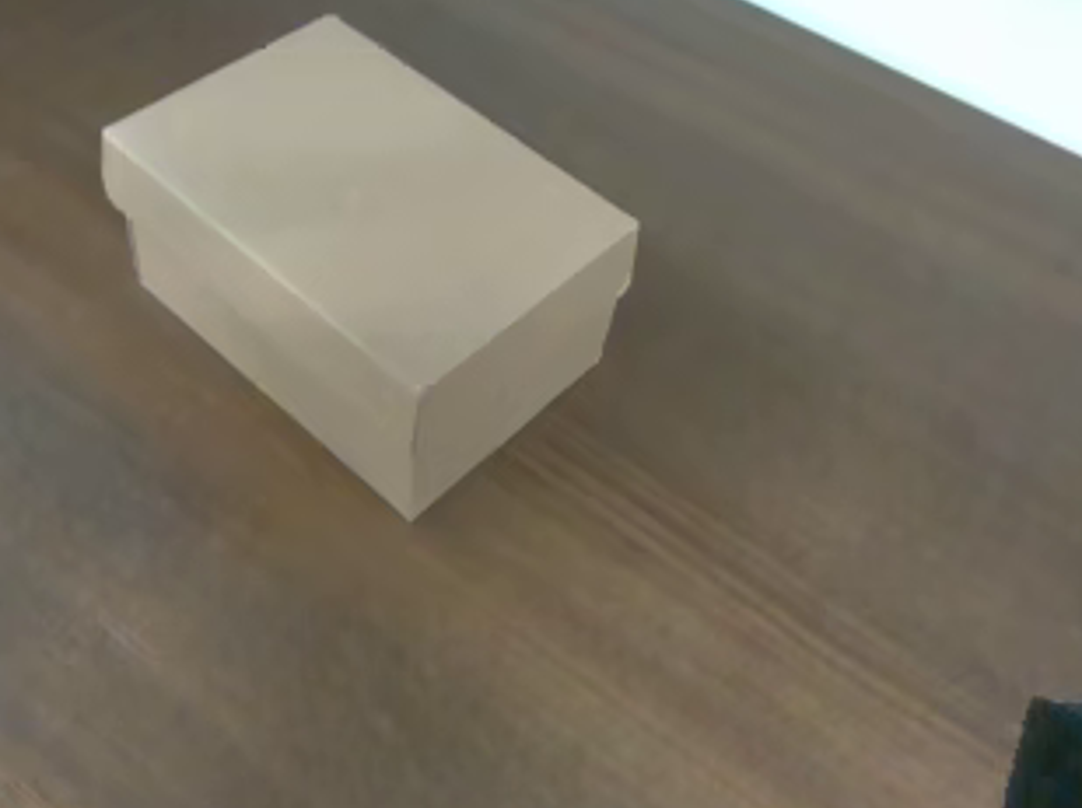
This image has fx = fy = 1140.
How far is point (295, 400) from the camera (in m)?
0.518
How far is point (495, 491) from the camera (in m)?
0.519
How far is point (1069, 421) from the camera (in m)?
0.579
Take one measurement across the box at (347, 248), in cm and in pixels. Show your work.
True size ≈ 16.2 cm
Edges: (240, 370), (472, 108)
Size in pixels = √((472 − 240)² + (370 − 108)²) = 350 px
